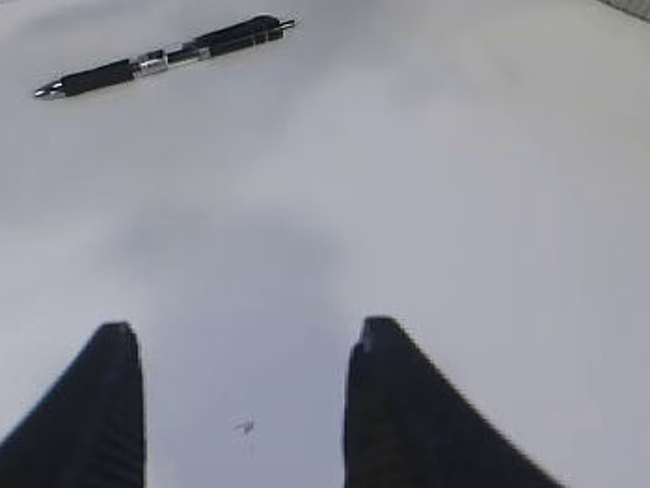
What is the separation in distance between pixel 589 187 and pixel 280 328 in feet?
0.564

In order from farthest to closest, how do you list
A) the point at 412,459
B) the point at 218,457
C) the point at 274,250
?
the point at 274,250 → the point at 218,457 → the point at 412,459

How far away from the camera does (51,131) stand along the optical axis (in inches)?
18.53

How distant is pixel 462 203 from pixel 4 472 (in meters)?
0.397

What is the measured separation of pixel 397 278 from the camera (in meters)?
0.447

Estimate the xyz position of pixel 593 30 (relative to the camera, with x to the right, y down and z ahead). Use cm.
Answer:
(14.7, -11.8, 51.1)

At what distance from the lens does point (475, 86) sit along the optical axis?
1.618ft

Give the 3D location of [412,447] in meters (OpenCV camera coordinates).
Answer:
(0.008, 0.019, 0.089)

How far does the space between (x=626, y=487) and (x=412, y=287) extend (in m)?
0.122

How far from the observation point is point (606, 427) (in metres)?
0.424

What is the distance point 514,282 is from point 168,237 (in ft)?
0.553

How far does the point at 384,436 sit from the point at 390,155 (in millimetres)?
382

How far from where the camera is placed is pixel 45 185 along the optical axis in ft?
1.505

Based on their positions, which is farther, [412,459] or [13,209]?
[13,209]

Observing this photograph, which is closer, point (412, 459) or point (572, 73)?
point (412, 459)

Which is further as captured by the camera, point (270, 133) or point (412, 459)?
point (270, 133)

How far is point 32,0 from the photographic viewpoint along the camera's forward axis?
50.3cm

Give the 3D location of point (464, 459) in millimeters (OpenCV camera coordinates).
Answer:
(12, 19, 87)

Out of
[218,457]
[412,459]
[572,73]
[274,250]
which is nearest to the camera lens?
[412,459]

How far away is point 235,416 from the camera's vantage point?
418 mm

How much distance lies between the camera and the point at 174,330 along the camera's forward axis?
0.432 m

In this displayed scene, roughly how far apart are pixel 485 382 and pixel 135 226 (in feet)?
0.596

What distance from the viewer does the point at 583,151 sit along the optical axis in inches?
18.89
